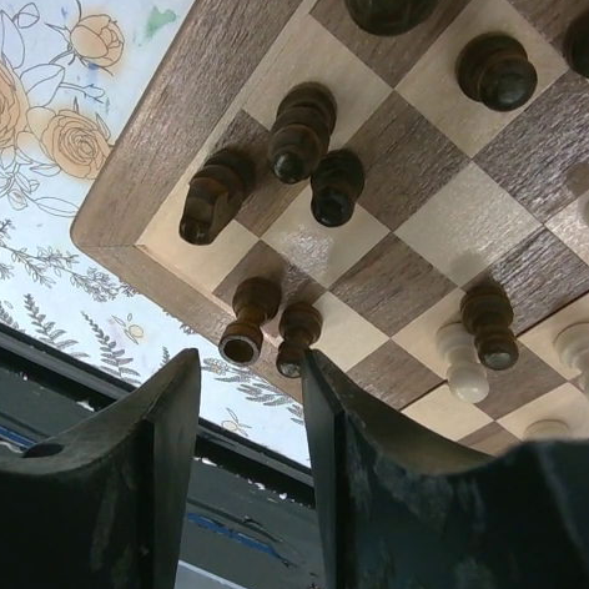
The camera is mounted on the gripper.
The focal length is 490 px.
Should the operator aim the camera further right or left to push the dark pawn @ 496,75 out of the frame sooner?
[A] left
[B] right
[A] left
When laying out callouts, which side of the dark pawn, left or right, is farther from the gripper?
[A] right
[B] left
[A] right
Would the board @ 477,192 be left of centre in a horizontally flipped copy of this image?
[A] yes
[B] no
[A] yes
